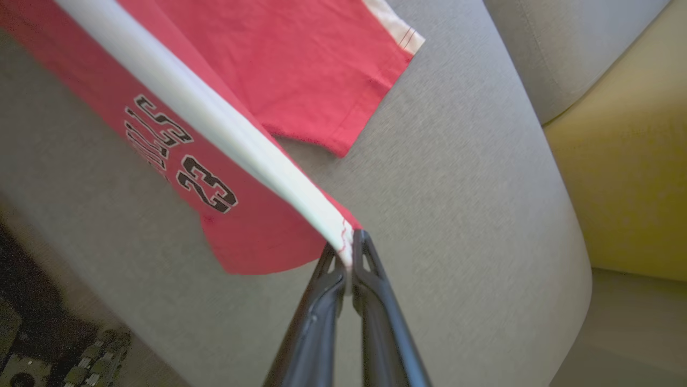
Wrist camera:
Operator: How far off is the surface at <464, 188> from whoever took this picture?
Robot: 0.332 metres
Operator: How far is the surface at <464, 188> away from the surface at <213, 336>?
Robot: 0.316 metres
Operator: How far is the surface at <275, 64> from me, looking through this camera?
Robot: 0.232 metres
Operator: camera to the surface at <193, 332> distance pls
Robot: 0.223 metres
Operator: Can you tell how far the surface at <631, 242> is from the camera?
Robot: 0.405 metres
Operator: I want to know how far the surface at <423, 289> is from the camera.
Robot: 0.297 metres
